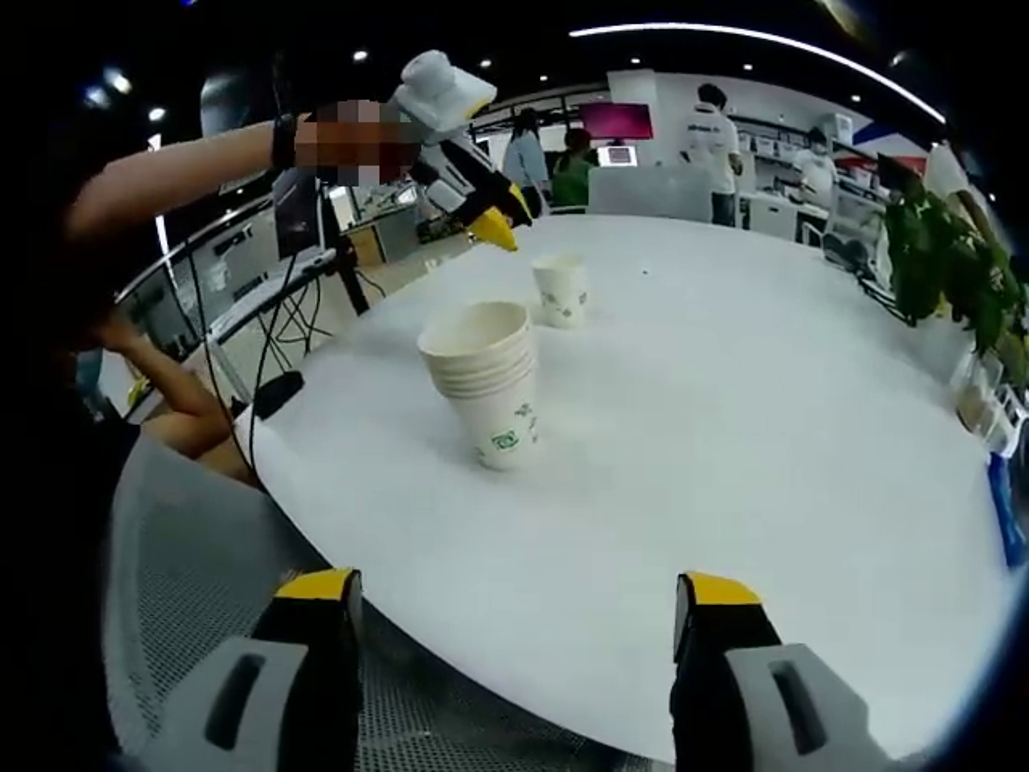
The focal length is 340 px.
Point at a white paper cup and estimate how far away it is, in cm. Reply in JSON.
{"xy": [558, 274], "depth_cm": 36.4}
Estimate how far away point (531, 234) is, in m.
0.907
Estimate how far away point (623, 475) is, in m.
0.244
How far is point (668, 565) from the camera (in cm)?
18.4
